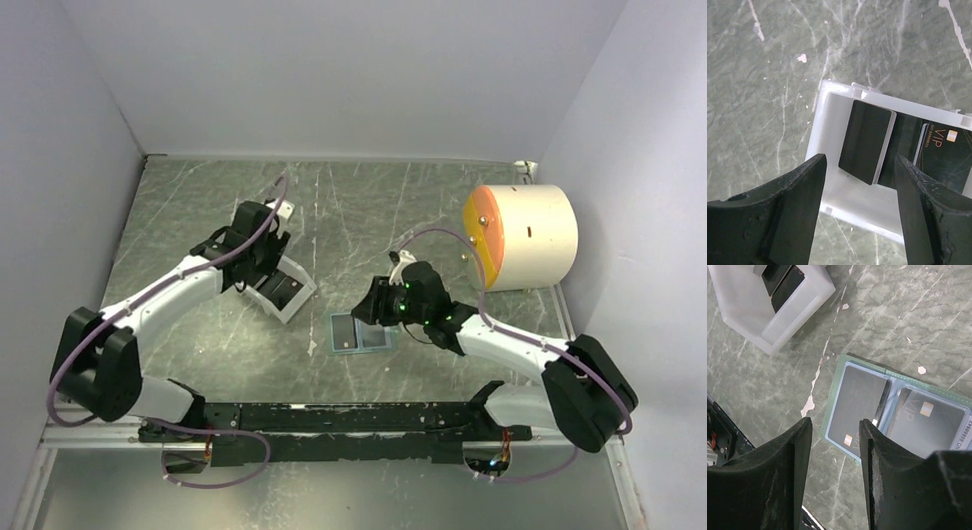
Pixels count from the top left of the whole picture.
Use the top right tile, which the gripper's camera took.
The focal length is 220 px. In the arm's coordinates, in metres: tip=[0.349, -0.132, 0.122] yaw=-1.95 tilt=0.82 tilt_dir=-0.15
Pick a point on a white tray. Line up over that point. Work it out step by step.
White tray: at (824, 130)
Spot straight below the gripper: (892, 144)
Offset right in the image ≈ -0.052 m
Offset up in the image ≈ 0.019 m
Image right, in the arm's axes = (cos(yaw), sin(yaw)) = (cos(-1.95), sin(-1.95)) = (-0.370, -0.929)
Image up, in the arm's axes = (-sin(yaw), cos(yaw)) = (0.929, -0.370)
Move = offset right × image right + offset up × image up = -0.052 × (-0.370, -0.929) + 0.019 × (0.929, -0.370) = (0.037, 0.041) m
New position = tip + move = (0.349, -0.132) + (0.037, 0.041) = (0.386, -0.091) m
Length of the move = √(0.037² + 0.041²) = 0.055 m
Lined up already (within 0.02 m)? 0.055 ≥ 0.02, so no
